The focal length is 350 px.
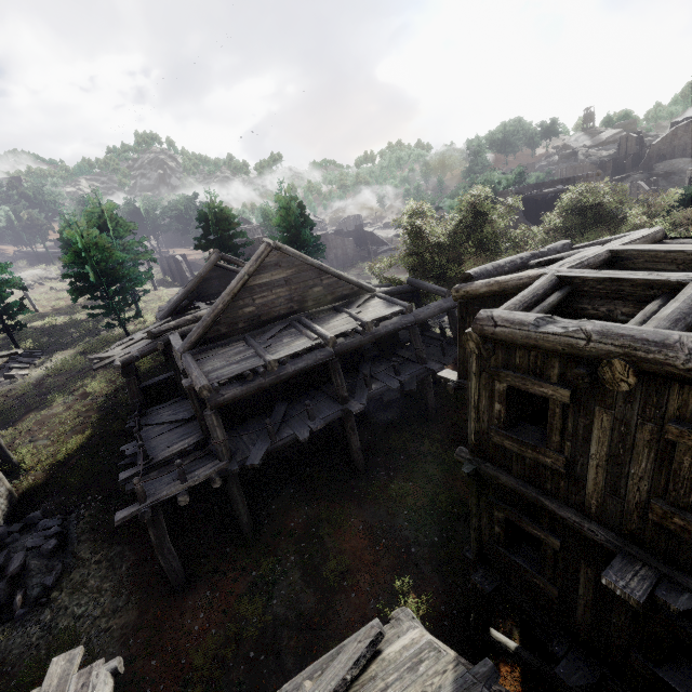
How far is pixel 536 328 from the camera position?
5.02 m

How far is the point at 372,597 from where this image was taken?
10148 millimetres

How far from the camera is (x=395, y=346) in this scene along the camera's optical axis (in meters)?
17.0

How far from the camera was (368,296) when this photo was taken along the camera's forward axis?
15.4 meters

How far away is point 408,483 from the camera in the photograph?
43.2 ft

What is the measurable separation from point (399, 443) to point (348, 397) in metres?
3.38

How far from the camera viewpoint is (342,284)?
15141mm

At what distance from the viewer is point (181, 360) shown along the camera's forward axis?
12258 mm

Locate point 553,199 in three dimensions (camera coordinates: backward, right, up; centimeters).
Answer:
(-3397, 2033, 1438)

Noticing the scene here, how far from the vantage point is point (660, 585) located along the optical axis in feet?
14.0

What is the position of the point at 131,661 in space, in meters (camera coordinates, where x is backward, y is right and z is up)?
(-9.37, -5.81, -8.53)

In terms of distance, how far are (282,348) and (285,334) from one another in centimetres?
104

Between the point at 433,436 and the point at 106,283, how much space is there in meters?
25.7

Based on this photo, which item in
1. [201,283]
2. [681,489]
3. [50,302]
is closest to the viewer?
[681,489]

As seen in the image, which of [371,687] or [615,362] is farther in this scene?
[371,687]

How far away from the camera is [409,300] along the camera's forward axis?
1794 cm

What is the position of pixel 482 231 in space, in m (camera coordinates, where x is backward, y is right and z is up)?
(-17.31, 6.84, 5.71)

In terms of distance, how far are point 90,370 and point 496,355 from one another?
27.7 m

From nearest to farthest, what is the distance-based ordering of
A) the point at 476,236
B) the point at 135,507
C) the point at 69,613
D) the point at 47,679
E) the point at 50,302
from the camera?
the point at 47,679, the point at 135,507, the point at 69,613, the point at 476,236, the point at 50,302

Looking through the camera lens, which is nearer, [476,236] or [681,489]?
[681,489]

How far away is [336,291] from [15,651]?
15.3m

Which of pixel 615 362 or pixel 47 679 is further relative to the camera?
pixel 47 679

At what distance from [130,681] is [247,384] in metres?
8.19
